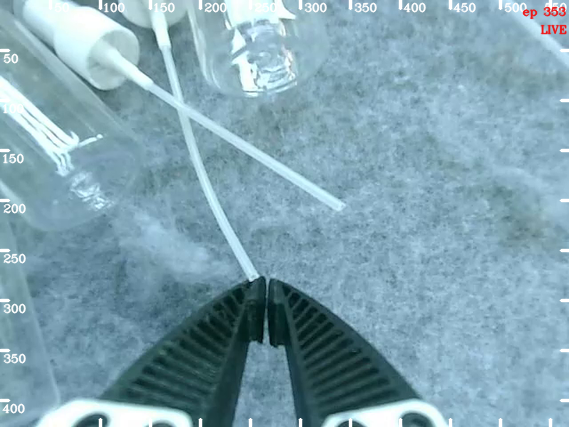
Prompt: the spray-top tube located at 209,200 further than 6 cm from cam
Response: Yes

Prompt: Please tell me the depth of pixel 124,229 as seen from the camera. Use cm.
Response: ~14.3 cm

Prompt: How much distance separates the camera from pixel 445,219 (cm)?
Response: ~14.2 cm

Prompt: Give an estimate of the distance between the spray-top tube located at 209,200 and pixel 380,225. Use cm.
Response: ~6.2 cm

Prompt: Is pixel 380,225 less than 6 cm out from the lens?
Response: No

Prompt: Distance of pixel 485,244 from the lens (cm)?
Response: ~14.0 cm

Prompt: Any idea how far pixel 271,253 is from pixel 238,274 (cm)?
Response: ~1.4 cm

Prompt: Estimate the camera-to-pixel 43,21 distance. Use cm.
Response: ~13.8 cm

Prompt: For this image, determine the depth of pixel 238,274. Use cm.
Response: ~14.0 cm

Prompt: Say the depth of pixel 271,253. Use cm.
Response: ~14.1 cm

